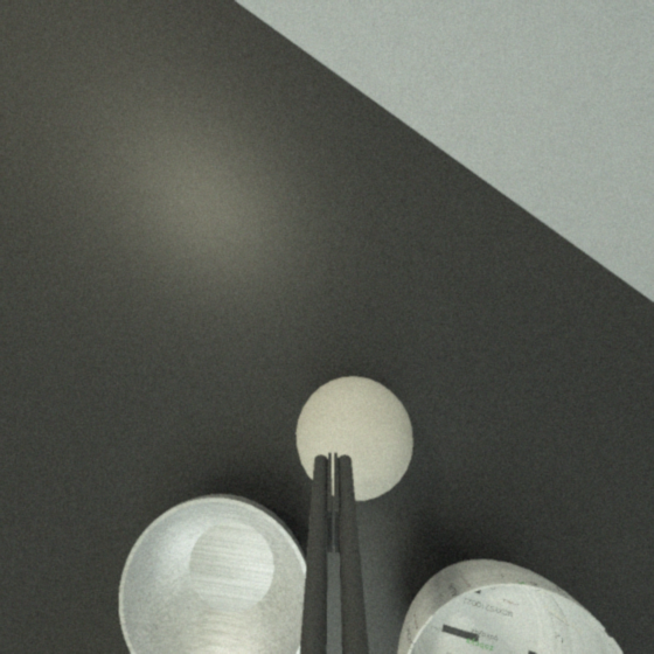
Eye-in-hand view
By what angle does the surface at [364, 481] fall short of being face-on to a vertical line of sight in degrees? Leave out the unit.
25
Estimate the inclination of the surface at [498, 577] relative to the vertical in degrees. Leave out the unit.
4
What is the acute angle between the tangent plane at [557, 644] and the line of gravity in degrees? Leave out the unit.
41
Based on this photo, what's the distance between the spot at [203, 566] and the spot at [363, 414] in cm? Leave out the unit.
16.2
